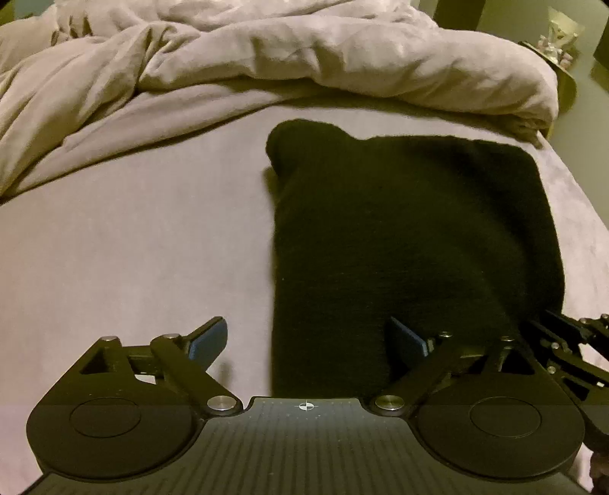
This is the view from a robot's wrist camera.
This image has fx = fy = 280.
Guess how far the spot at <259, 39> is from the lens. Tell me briefly.

0.287 metres, roughly.

Between the spot at <269, 19> and the spot at <233, 477>, which is nearer the lens? Answer in a sentence.

The spot at <233, 477> is the nearer one.

Who's closer to the camera, the spot at <503, 353> or the spot at <247, 306>? Answer in a sentence.

The nearer one is the spot at <503, 353>.

I need to know if the spot at <155, 237> is closer than 0.3 metres to the camera.

Yes.

Guess how far the spot at <268, 97> is from the lens. Answer in a sentence.

It's 0.347 metres away.

